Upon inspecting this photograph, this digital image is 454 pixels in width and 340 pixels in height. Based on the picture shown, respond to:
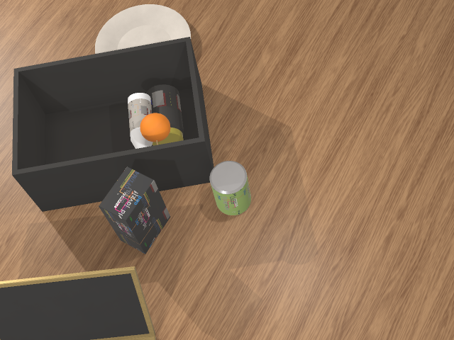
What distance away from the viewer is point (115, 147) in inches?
60.79

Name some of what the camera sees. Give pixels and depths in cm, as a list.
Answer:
- box [135, 210]: 128.7 cm
- can [230, 188]: 134.3 cm

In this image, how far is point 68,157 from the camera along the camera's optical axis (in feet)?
5.071

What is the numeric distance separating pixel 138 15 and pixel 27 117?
0.415 m

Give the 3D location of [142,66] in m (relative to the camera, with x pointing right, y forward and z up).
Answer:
(-0.184, 1.505, 0.224)

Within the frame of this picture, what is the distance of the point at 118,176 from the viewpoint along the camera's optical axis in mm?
1401

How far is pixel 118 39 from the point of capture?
1.688 metres

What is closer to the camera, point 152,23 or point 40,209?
point 40,209

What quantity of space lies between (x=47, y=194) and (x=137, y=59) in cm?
34.1

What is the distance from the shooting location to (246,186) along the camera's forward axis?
136.5 centimetres

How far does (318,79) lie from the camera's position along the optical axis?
1.573 m

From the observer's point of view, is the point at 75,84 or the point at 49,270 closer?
the point at 49,270

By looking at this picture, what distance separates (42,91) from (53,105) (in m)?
0.056

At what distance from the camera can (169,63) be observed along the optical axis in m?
1.507

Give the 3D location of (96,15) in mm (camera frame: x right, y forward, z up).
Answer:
(-327, 1739, 387)

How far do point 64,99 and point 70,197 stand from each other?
0.250 metres

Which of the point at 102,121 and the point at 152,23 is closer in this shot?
the point at 102,121

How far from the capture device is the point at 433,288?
1.317 metres
